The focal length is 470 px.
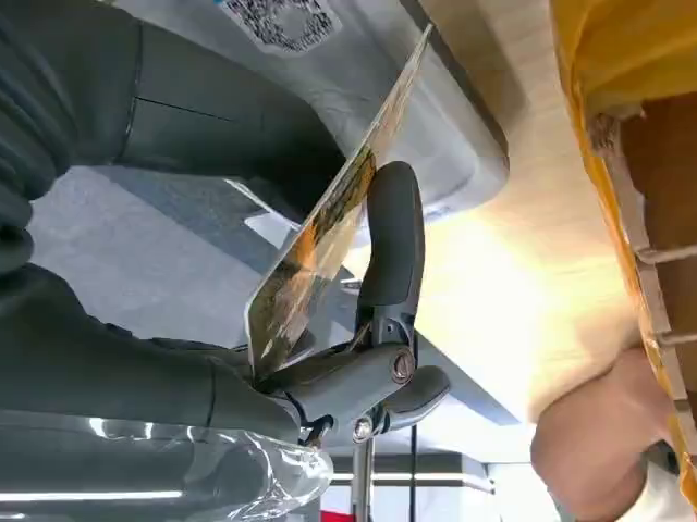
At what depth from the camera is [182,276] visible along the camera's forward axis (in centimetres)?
202.4

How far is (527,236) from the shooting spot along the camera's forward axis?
240 millimetres

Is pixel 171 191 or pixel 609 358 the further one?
pixel 171 191

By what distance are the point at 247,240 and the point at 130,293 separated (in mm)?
793

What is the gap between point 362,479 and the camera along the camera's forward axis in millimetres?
1421

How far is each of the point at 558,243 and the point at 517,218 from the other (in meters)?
0.03

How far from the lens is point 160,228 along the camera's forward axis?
171.9 cm

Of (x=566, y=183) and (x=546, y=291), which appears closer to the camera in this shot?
(x=566, y=183)

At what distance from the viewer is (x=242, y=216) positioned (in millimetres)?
1620

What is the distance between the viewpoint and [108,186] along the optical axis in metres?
1.52

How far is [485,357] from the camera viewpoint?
0.38 metres

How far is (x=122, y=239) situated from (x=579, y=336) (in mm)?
1793

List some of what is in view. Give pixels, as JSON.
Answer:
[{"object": "printed yellow-brown card", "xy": [325, 240]}]

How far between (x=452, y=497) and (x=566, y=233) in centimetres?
553.3

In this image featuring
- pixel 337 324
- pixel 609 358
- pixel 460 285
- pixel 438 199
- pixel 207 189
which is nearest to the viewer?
pixel 438 199

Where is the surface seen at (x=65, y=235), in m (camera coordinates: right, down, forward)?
(-1.072, -0.097, 1.789)

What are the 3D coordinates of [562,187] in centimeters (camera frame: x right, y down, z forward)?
(9.5, -3.3, 20.8)

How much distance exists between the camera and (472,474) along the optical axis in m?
5.35
